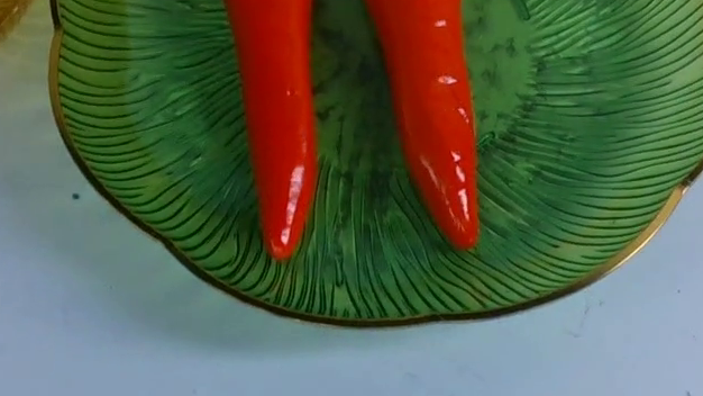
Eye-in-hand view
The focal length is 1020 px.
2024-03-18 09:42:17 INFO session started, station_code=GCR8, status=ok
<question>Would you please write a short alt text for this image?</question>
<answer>Two glossy red-orange gripper fingers reach over a green plate with a wavy gold rim on a pale surface.</answer>
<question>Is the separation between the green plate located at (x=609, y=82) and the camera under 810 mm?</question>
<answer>yes</answer>
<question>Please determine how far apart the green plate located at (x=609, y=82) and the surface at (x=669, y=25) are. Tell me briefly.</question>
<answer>approx 30 mm</answer>
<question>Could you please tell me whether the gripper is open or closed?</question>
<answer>Open</answer>
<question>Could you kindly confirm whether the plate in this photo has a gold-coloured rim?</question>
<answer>Yes, the plate has a gold-coloured rim.</answer>
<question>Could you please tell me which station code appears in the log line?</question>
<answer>The station code in the log line is GCR8.</answer>
